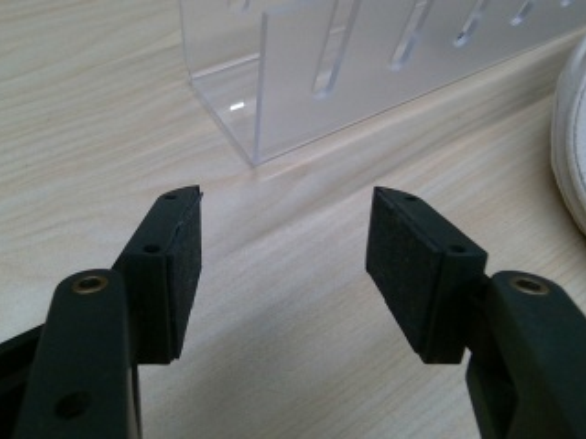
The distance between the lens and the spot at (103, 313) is 62 millimeters.
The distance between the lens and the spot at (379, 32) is 148 millimeters.
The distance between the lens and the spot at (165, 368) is 123 millimeters.
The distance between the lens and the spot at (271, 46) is 123 millimeters.
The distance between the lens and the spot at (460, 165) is 187 millimeters.
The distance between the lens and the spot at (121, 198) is 154 millimeters.
